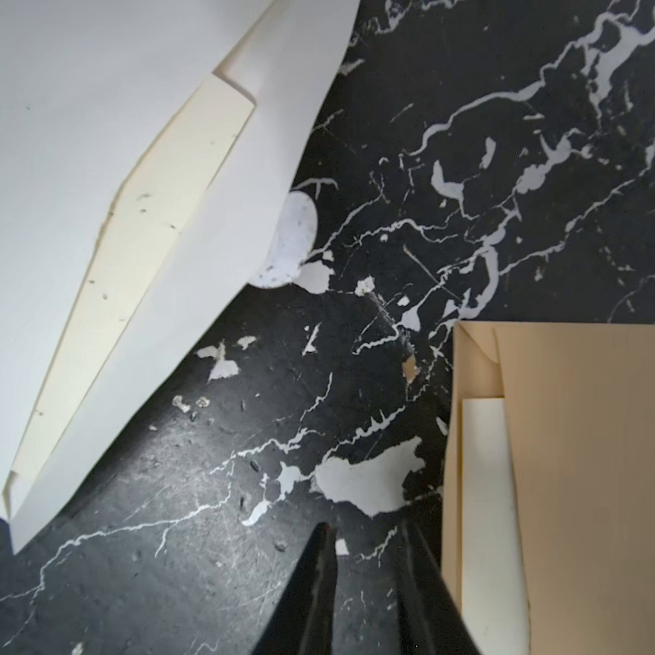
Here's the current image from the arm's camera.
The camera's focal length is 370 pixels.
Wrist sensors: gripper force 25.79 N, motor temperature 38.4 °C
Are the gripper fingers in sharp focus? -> No, the gripper fingers at the bottom edge look blurry.
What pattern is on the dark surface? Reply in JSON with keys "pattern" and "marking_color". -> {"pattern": "marble-like veins", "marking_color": "white"}
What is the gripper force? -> 25.79 N
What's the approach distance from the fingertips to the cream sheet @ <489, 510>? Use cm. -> 3.0
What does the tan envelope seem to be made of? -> Paper
